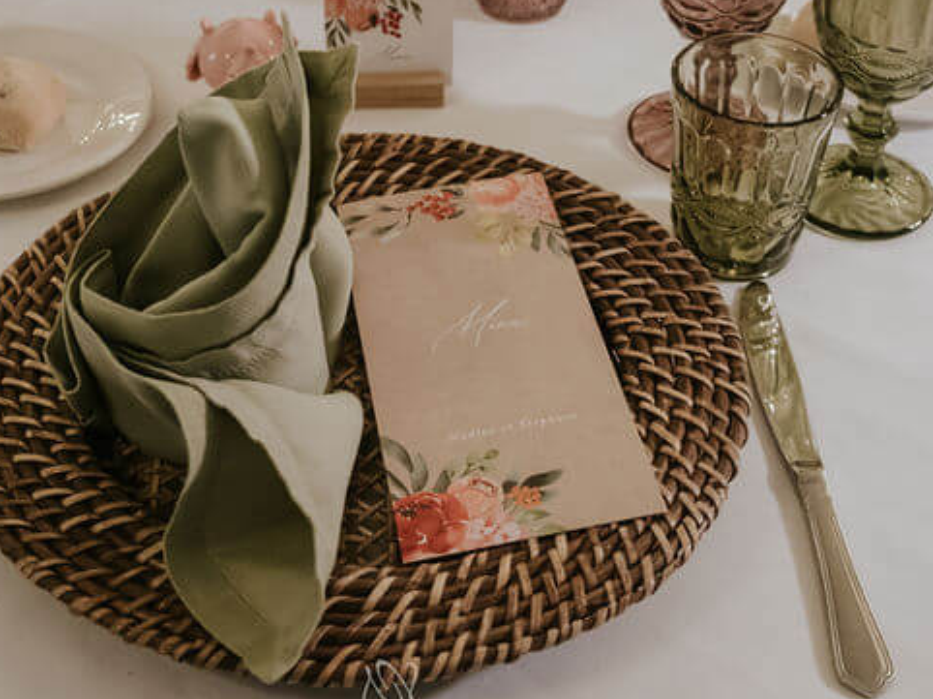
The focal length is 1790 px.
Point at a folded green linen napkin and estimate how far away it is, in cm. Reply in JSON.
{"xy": [231, 349], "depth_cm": 68.6}
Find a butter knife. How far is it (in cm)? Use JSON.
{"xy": [812, 494], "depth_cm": 71.2}
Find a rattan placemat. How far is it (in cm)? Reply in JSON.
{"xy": [370, 597], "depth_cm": 64.5}
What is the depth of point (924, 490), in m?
0.721
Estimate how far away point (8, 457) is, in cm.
69.7
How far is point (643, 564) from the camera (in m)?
0.658
